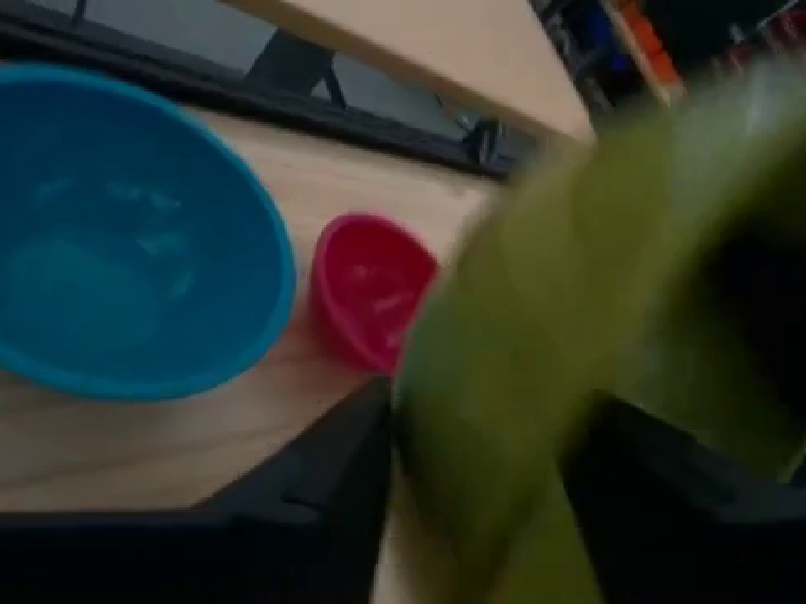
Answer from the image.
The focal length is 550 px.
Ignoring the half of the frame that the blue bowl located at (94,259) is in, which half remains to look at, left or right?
right
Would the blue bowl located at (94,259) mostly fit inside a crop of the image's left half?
yes
